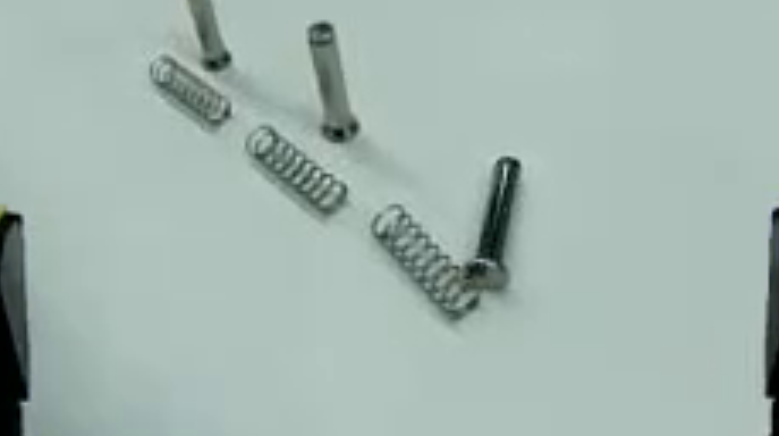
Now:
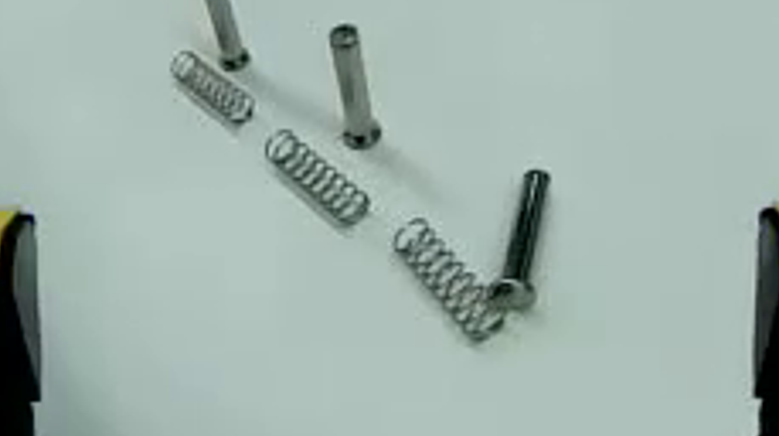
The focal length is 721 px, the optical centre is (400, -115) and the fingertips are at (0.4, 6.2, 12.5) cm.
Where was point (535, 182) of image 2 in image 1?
[507, 168]
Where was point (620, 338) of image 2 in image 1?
[595, 317]
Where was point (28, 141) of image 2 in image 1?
[15, 142]
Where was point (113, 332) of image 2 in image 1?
[101, 329]
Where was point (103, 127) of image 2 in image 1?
[88, 128]
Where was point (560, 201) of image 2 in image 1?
[532, 185]
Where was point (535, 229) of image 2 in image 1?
[508, 213]
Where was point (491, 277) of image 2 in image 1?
[465, 257]
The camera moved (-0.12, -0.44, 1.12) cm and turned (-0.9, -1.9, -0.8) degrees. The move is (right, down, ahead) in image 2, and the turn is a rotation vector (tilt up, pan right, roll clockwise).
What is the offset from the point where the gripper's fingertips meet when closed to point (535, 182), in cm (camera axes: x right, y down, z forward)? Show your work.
Match in image 1: (507, 168)
Lens distortion: too large to triangulate
Depth ≈ 25.5 cm
Right of the camera ≈ 5.2 cm
Down from the camera ≈ 11.3 cm
From the fingertips = (right, down, depth) − fingertips = (5.2, 11.3, 25.5) − (0.4, 6.2, 12.5) = (4.8, 5.1, 13.0) cm
Between the fingers? no
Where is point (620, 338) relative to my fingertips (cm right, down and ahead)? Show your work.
Match in image 1: (595, 317)
Lens distortion: too large to triangulate
Depth ≈ 19.7 cm
Right of the camera ≈ 7.3 cm
Down from the camera ≈ 15.0 cm
From the fingertips = (right, down, depth) − fingertips = (7.3, 15.0, 19.7) − (0.4, 6.2, 12.5) = (6.9, 8.8, 7.2) cm
Between the fingers? no
